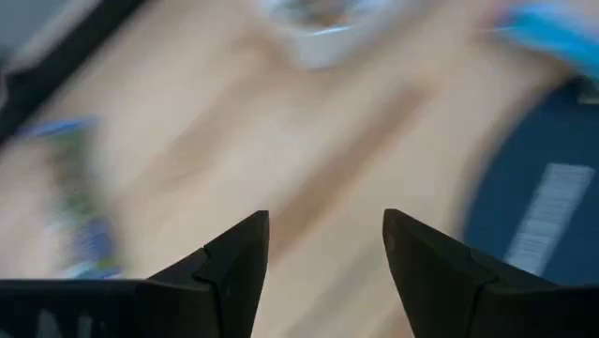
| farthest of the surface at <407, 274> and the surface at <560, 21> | The surface at <560, 21> |
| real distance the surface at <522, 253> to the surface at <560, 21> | 7.2 inches |
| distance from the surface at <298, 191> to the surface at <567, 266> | 9.0 inches |
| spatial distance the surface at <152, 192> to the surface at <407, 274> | 8.8 inches |
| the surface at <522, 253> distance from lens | 9.6 inches |
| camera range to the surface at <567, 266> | 9.6 inches |
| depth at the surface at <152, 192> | 9.8 inches |
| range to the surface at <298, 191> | 9.8 inches |
